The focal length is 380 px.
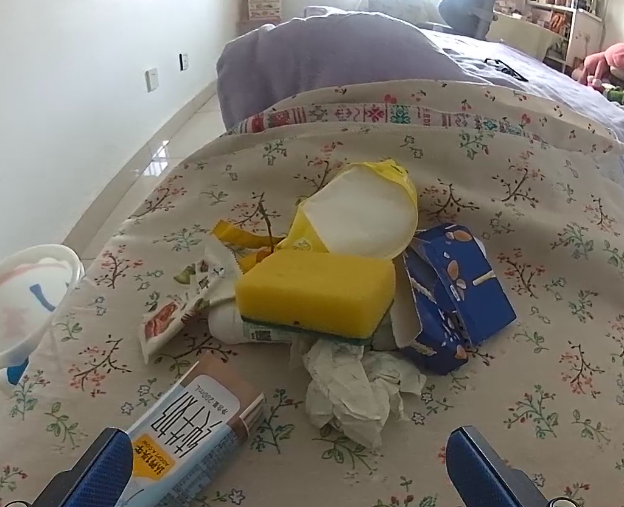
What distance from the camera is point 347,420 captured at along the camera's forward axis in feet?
0.64

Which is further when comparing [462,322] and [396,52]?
[396,52]

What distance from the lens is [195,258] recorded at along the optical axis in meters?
0.34

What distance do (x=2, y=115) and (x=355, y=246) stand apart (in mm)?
785

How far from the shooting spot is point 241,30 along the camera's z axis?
2.64 m

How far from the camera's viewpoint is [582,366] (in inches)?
10.16

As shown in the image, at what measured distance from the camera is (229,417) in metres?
0.19

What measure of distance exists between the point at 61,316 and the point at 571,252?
1.598ft

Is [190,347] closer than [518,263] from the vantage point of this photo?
Yes

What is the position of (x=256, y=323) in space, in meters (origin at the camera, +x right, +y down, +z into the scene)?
(-0.034, 0.043, 0.228)

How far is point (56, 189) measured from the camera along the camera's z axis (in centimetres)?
77.2

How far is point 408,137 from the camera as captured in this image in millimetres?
337

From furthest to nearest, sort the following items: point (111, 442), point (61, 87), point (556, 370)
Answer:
point (61, 87), point (556, 370), point (111, 442)

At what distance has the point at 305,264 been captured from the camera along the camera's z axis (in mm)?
236

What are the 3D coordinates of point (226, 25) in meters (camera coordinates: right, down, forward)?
(-0.560, -1.649, 2.270)

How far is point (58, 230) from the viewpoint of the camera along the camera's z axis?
2.574 feet

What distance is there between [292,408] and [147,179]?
3.857 feet

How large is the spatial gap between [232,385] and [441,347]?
0.14 m

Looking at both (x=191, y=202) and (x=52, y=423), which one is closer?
(x=52, y=423)

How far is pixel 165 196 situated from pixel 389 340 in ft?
1.03

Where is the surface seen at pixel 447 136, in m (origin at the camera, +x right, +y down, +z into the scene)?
(0.128, -0.116, 0.330)

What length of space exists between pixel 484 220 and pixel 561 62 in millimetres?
3047

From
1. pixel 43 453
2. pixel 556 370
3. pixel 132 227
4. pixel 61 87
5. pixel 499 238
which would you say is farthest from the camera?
pixel 61 87
